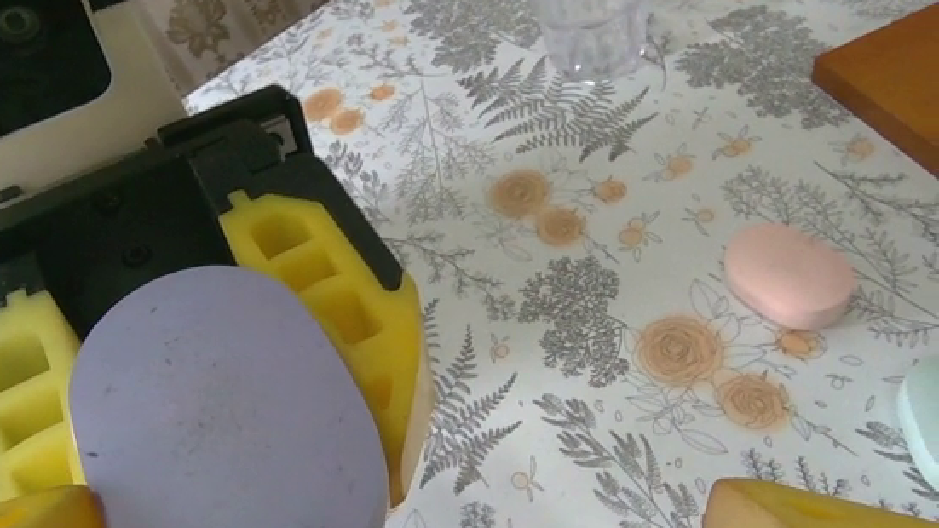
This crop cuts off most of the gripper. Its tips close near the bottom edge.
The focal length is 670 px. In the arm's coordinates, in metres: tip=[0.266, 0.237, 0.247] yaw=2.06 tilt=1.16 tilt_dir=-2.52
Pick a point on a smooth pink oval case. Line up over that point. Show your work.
Smooth pink oval case: at (789, 276)
Where the gripper would land: (407, 516)
Offset right in the image: about 0.133 m
Offset up in the image: about 0.162 m
Image right, in the arm's axes = (cos(yaw), sin(yaw)) = (cos(2.06), sin(2.06)) = (-0.470, 0.883)
Image up, in the arm's axes = (-sin(yaw), cos(yaw)) = (-0.883, -0.470)
Move = offset right * image right + offset up * image up = 0.133 * (-0.470, 0.883) + 0.162 * (-0.883, -0.470) = (-0.206, 0.041) m
New position = tip + move = (0.266, 0.237) + (-0.206, 0.041) = (0.060, 0.278) m
Length of the move = sqrt((-0.206)^2 + 0.041^2) = 0.210 m
Already lined up (within 0.02 m)? 0.210 >= 0.02, so no
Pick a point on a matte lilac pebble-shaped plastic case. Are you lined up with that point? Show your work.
Matte lilac pebble-shaped plastic case: at (230, 453)
Where the gripper would land: (407, 516)
Offset right in the image: about -0.023 m
Offset up in the image: about 0.008 m
Image right, in the arm's axes = (cos(yaw), sin(yaw)) = (cos(2.06), sin(2.06)) = (-0.470, 0.883)
Image up, in the arm's axes = (-sin(yaw), cos(yaw)) = (-0.883, -0.470)
Move = offset right * image right + offset up * image up = -0.023 * (-0.470, 0.883) + 0.008 * (-0.883, -0.470) = (0.004, -0.024) m
New position = tip + move = (0.266, 0.237) + (0.004, -0.024) = (0.270, 0.213) m
Length of the move = sqrt(0.004^2 + (-0.024)^2) = 0.024 m
Lined up (within 0.02 m)? 0.024 >= 0.02, so no
